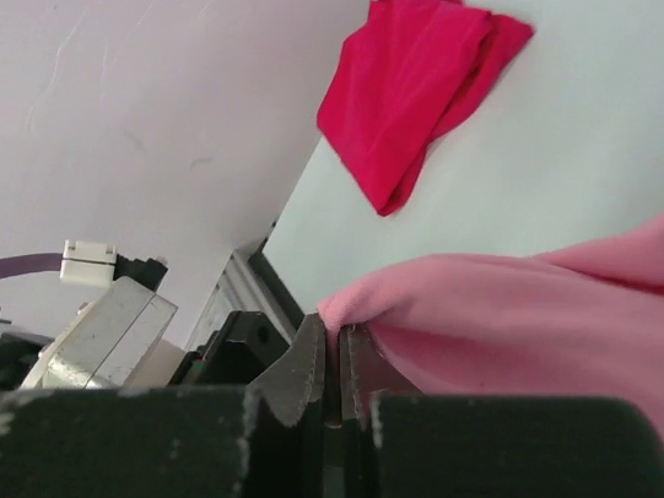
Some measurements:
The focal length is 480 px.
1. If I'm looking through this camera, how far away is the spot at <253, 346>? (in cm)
23.6
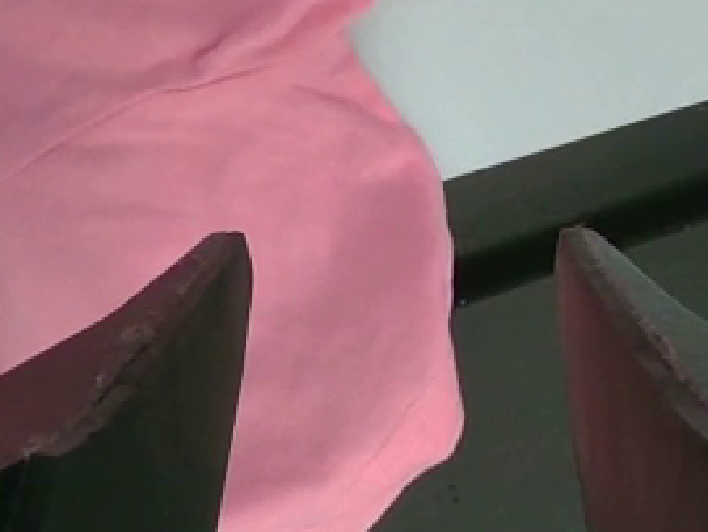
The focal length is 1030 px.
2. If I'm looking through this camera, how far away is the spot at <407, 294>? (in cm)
29.6
